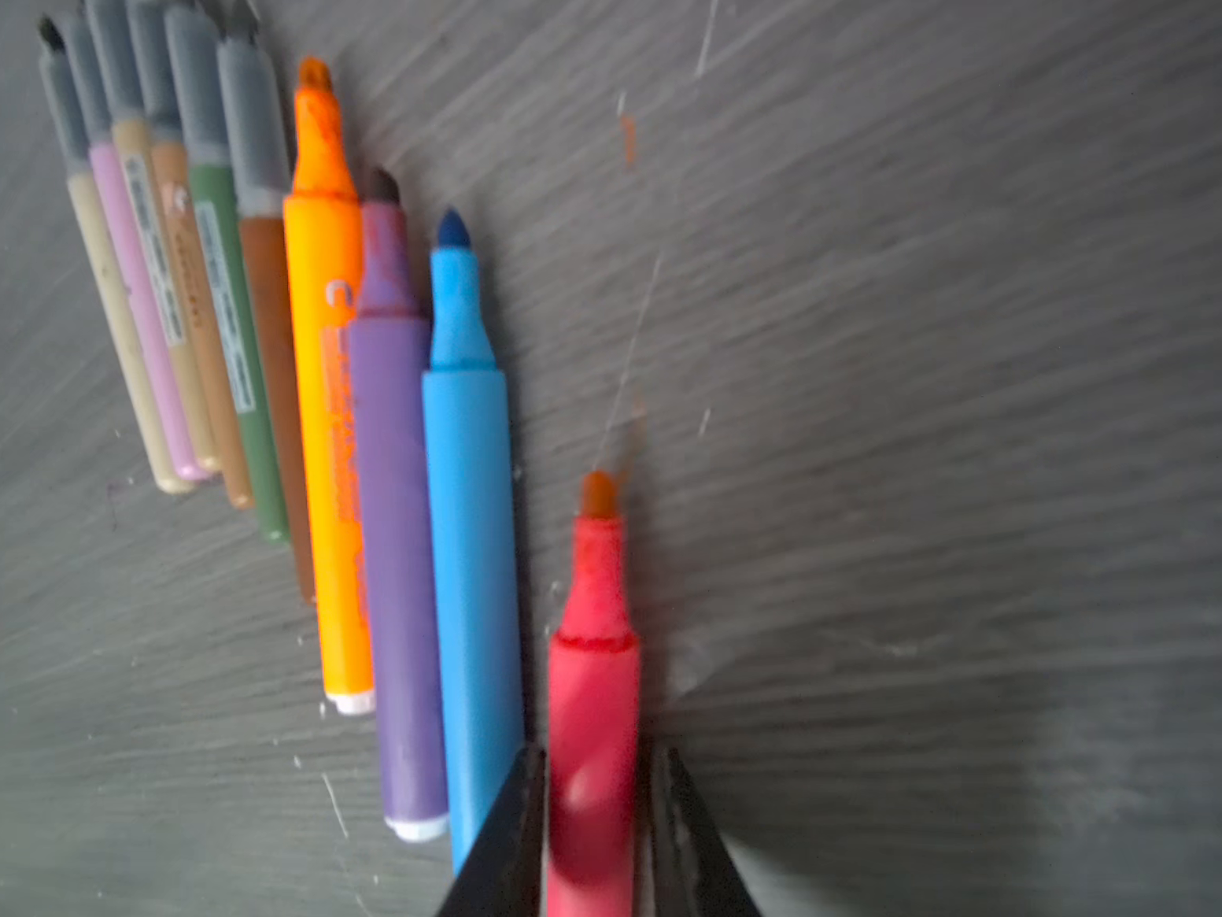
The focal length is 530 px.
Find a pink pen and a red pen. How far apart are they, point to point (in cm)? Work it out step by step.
Pink pen: at (70, 23), depth ≈ 13.1 cm
Red pen: at (595, 646), depth ≈ 8.4 cm
Difference across the image ≈ 18.4 cm
Depth difference = 13.1 − 8.4 = 4.7 cm
Distance = √(difference across the image² + depth difference²) = √(18.4² + 4.7²) = 19.0 cm
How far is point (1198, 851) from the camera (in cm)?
6.6
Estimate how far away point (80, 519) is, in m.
0.182
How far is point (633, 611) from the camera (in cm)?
9.6
